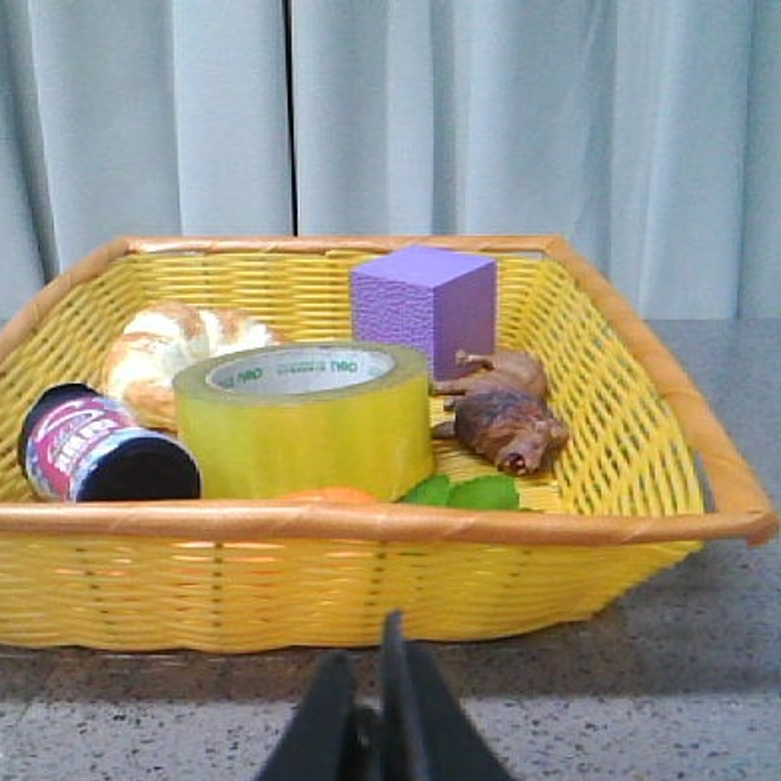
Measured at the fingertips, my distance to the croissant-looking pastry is 0.402 metres.
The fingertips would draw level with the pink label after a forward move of 0.226 metres.
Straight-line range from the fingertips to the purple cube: 0.414 metres.
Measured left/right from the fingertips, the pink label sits 0.094 metres to the left.
